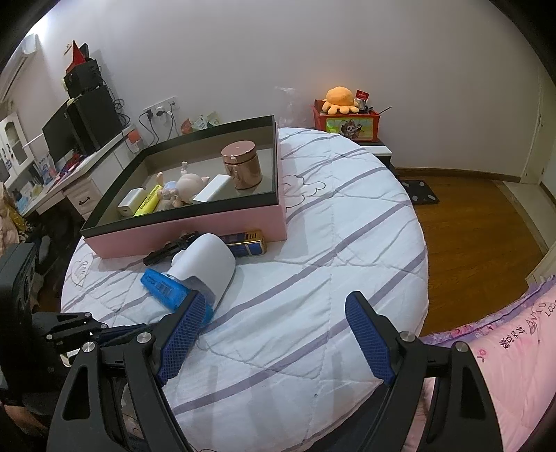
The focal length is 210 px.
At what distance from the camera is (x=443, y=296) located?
763mm

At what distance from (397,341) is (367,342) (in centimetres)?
1.7

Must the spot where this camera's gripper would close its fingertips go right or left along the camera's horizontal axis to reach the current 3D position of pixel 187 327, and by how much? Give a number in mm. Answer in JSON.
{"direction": "left", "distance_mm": 42}

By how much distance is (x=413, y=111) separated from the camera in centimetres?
99.1

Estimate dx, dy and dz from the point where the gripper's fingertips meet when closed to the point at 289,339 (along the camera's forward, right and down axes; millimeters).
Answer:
(19, 11, 40)

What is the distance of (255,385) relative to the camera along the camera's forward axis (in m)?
0.127

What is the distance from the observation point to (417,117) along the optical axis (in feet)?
3.337

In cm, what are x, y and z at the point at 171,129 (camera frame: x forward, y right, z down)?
(111.9, -64.7, -68.9)

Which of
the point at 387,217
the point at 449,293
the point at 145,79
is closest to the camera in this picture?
the point at 387,217

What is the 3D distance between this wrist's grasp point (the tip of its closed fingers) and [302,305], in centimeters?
4.7

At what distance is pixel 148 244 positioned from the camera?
0.225 meters

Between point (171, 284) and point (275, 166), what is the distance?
6.13 inches

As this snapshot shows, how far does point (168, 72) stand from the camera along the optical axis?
0.848 m

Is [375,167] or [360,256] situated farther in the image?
[375,167]

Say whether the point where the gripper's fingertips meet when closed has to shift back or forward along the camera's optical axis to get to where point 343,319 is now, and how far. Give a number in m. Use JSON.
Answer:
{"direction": "forward", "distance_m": 0.022}

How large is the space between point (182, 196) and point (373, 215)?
0.768ft

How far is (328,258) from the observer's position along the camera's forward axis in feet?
0.632

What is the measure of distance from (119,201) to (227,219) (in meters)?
0.250

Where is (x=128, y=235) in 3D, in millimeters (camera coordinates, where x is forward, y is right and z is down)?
(212, -172, -4)

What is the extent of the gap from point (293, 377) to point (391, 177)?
27.4 centimetres

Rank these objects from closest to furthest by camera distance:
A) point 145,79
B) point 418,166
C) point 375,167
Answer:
1. point 375,167
2. point 145,79
3. point 418,166

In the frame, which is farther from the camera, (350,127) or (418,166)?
(418,166)

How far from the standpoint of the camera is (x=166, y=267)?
218 mm

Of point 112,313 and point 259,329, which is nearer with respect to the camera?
point 259,329

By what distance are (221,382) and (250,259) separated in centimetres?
11.7

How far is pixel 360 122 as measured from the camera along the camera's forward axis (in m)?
0.905

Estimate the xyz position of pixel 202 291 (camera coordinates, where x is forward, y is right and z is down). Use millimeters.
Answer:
(167, -60, 44)
